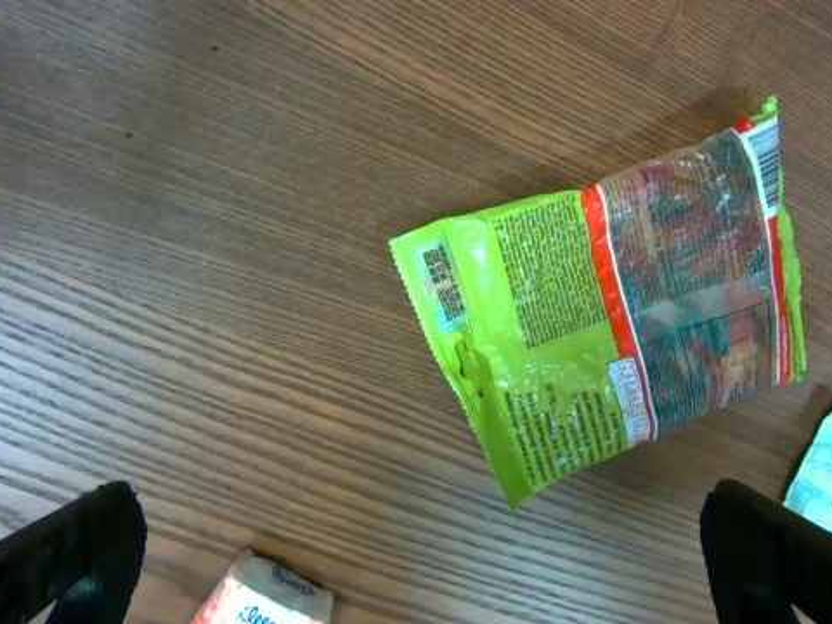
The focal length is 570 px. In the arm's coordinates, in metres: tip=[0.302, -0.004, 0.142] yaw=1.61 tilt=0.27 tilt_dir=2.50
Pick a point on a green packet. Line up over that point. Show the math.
Green packet: pixel (604, 295)
Going straight down, the gripper lands at: (363, 302)
Gap right in the picture ≈ 0.104 m
Gap up in the picture ≈ 0.004 m
Picture right, in the arm's axes = (cos(yaw), sin(yaw)) = (cos(1.61), sin(1.61)) = (-0.039, 0.999)
Picture up, in the arm's axes = (-sin(yaw), cos(yaw)) = (-0.999, -0.039)
Move = gap right * picture right + gap up * picture up = 0.104 * (-0.039, 0.999) + 0.004 * (-0.999, -0.039) = (-0.008, 0.104) m
New position = tip + move = (0.302, -0.004) + (-0.008, 0.104) = (0.294, 0.100) m
Distance to move = sqrt((-0.008)^2 + 0.104^2) = 0.104 m
Lined up before the move (within 0.02 m)? 0.104 >= 0.02, so no
